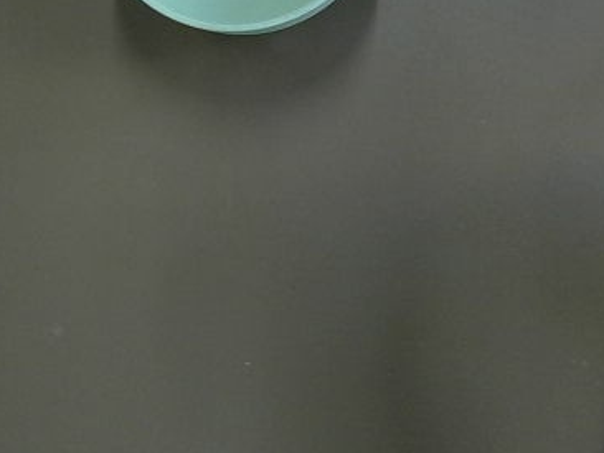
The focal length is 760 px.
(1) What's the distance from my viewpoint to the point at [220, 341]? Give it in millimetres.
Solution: 381 mm
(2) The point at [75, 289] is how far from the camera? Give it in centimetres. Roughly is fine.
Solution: 39 cm
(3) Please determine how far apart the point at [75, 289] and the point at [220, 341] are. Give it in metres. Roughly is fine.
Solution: 0.08 m
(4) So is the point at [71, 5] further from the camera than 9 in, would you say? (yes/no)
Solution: Yes
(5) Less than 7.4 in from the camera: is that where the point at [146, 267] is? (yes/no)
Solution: No
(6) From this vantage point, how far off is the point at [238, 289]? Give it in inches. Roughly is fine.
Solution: 15 in
